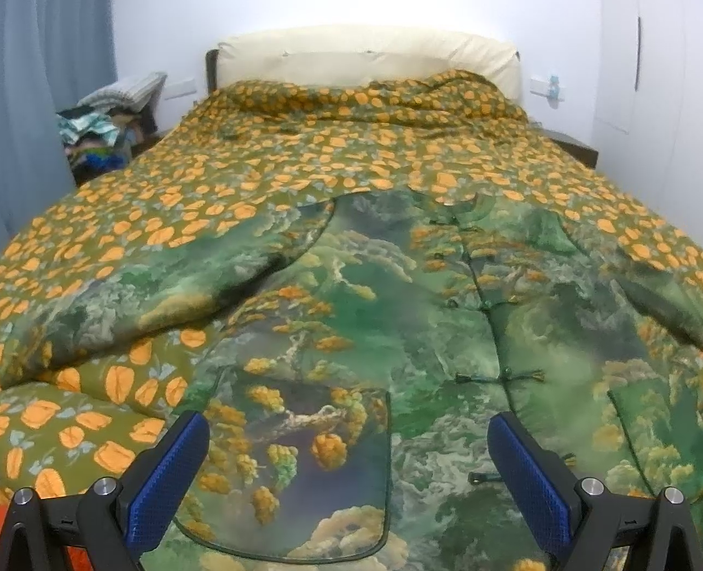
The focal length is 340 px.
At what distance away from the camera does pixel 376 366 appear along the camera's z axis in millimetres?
280

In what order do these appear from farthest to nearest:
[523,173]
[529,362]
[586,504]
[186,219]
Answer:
[523,173] > [186,219] > [529,362] > [586,504]

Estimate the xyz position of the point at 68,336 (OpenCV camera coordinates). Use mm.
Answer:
(-326, 48, 286)

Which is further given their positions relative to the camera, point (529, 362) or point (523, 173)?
point (523, 173)

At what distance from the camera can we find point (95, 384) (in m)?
0.275

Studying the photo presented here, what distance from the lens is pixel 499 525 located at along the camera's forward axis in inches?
6.14

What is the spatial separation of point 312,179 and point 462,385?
573 mm

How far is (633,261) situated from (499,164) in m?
0.537

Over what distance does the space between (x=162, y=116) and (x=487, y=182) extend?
225.8cm

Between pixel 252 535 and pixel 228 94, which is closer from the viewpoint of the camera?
pixel 252 535

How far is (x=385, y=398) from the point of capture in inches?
9.93

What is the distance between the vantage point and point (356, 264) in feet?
1.316

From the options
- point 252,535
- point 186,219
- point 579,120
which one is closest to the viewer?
point 252,535

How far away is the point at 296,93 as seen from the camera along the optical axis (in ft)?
4.250

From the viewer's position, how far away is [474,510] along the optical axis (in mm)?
169

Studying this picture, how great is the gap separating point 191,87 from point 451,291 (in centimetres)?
229.9

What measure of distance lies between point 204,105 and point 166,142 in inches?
14.27

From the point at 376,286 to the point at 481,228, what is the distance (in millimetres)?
238

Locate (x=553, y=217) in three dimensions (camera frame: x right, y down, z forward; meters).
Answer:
(0.348, -0.125, 0.505)

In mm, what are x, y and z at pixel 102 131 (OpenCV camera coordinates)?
(-1467, -970, 1467)

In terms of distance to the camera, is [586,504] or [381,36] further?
[381,36]

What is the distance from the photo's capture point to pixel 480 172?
0.801 metres

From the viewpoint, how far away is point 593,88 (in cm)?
161.2
